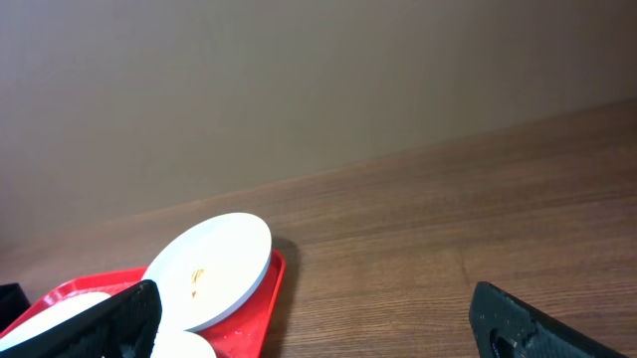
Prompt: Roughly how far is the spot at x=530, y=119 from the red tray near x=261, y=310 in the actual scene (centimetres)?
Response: 55.2 centimetres

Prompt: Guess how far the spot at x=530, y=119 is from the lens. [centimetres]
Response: 57.0 centimetres

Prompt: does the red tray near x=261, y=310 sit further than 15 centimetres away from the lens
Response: Yes

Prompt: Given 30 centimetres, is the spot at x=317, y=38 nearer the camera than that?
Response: No

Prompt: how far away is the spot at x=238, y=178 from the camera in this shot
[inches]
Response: 26.4 inches

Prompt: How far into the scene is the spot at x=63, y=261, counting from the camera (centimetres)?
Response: 62.6 centimetres

